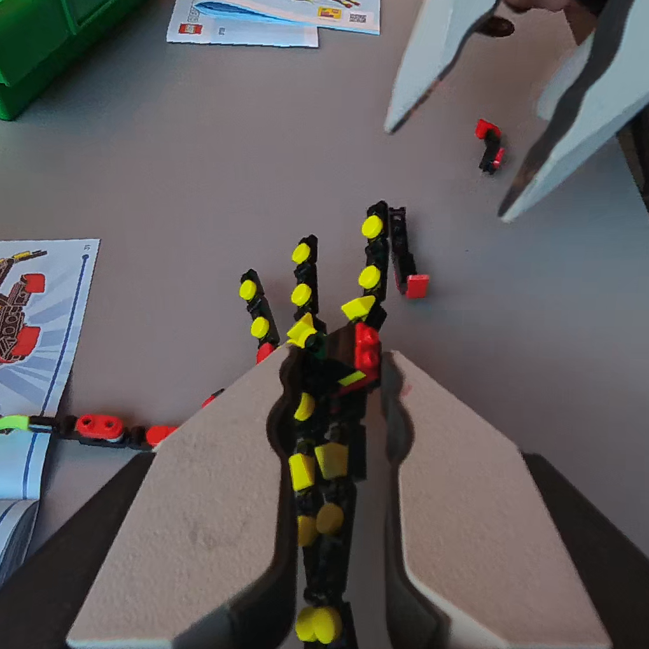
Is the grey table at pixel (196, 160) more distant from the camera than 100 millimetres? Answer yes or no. yes
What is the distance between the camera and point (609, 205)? 298 millimetres
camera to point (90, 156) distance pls 307 millimetres
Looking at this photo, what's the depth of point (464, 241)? 274 millimetres
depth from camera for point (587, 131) 179 millimetres
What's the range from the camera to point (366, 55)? 389 millimetres
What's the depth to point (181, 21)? 402 millimetres
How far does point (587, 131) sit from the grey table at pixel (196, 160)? 207 millimetres
